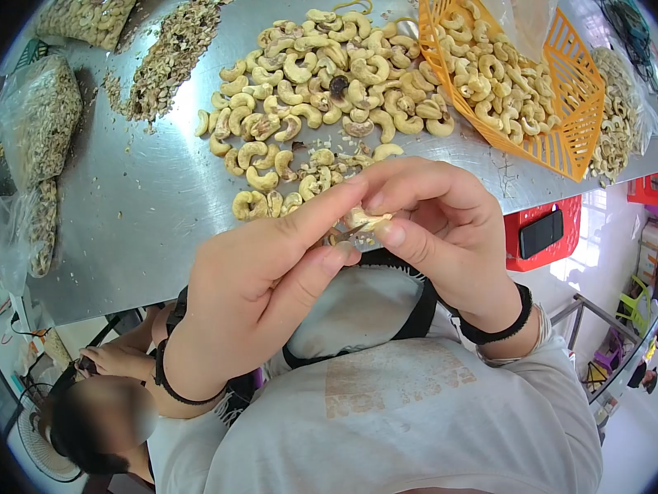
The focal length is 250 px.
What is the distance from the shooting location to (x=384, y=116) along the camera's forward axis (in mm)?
182

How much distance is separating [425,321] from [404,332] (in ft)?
0.12

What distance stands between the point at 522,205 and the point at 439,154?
0.12 meters

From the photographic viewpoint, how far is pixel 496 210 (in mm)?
111

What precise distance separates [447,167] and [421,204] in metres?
0.04

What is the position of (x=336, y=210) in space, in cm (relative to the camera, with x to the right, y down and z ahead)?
(0.3, -1.5, 10.5)

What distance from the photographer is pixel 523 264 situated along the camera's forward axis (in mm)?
469

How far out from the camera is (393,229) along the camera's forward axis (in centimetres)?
11.2

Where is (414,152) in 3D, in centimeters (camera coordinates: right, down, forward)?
(7.3, -8.2, 20.0)

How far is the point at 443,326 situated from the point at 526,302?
4.89 inches

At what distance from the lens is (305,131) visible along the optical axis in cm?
19.7

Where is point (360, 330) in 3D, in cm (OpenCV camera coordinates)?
(3.3, 8.9, 25.9)

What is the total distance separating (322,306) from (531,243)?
19.42 inches

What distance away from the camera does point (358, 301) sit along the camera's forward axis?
0.29m

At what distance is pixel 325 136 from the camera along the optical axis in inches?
7.78

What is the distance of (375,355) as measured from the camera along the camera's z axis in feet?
0.67

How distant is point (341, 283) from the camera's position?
0.32m
